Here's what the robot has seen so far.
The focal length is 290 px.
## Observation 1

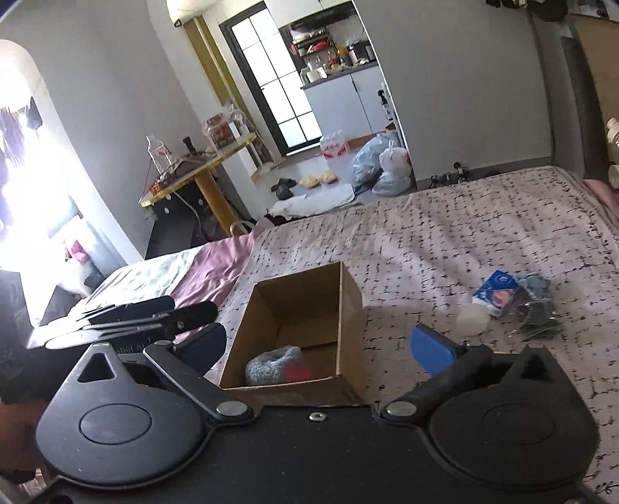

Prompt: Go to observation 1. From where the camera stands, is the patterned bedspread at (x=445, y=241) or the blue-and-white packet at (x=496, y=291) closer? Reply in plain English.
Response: The blue-and-white packet is closest.

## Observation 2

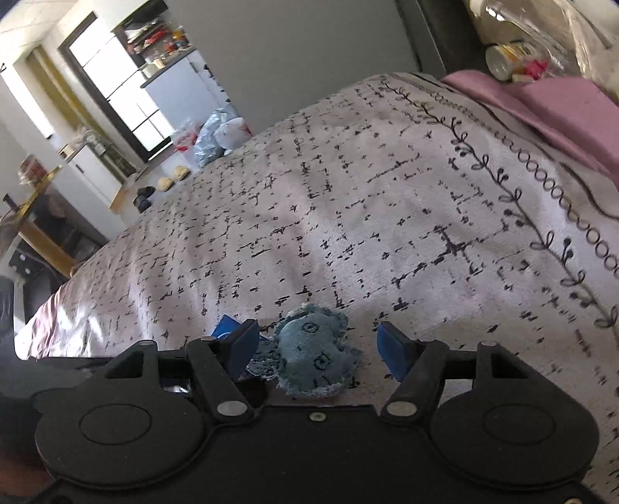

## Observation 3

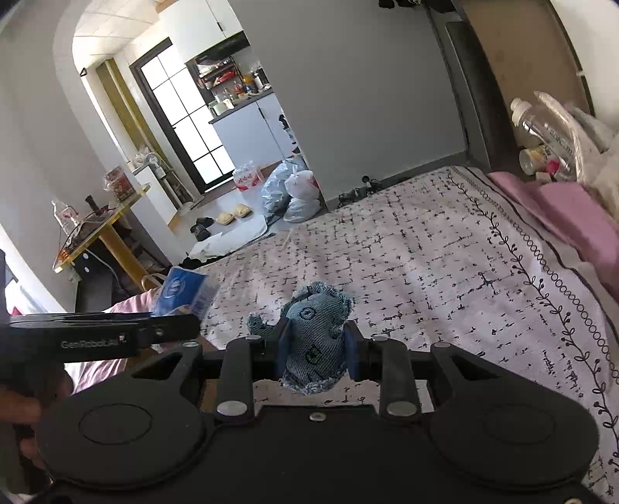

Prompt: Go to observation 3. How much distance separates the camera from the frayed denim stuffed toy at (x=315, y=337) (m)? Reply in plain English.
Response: Roughly 0.13 m.

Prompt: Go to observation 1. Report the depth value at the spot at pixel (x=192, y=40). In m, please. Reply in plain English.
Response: It's 2.44 m away.

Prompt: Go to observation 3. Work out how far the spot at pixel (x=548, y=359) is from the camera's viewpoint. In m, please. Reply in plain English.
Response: Its depth is about 0.22 m.

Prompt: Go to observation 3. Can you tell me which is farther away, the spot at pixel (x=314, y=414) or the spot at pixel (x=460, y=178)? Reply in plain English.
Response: the spot at pixel (x=460, y=178)

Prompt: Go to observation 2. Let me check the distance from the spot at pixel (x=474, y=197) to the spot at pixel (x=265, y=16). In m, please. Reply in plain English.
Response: 1.26 m or so.

